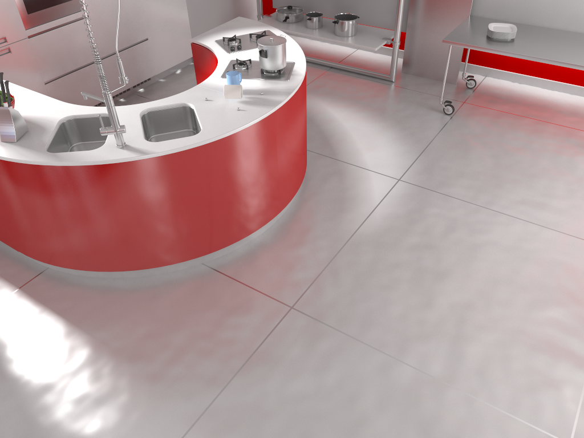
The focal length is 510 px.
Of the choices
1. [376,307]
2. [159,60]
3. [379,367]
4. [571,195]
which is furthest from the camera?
[159,60]

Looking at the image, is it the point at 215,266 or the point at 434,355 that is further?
the point at 215,266

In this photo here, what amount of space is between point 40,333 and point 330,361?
163cm

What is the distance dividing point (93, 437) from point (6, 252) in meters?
1.60

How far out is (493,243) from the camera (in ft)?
10.9

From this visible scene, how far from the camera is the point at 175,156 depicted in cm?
266

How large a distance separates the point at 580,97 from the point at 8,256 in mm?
5077

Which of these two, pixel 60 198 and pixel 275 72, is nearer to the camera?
pixel 60 198

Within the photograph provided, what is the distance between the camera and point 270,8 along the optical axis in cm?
631

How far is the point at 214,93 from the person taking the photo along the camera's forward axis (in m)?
3.12

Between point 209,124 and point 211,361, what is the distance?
1.29m

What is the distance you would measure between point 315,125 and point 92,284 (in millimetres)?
2395

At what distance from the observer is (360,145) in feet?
14.0

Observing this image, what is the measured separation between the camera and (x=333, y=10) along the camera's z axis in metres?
5.51

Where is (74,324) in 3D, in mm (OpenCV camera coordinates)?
(-1237, 598, 2876)

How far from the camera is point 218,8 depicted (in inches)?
226

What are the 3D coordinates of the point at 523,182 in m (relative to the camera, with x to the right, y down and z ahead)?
(1.75, -0.28, 3.82)

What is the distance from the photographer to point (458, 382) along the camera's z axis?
8.30 ft

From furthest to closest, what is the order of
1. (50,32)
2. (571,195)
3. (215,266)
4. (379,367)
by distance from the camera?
(50,32), (571,195), (215,266), (379,367)

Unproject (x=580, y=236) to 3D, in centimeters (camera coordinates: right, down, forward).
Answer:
(190, 12, 333)

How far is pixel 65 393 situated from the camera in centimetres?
254

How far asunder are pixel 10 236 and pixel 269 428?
6.62 ft

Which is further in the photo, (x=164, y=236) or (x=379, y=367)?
(x=164, y=236)
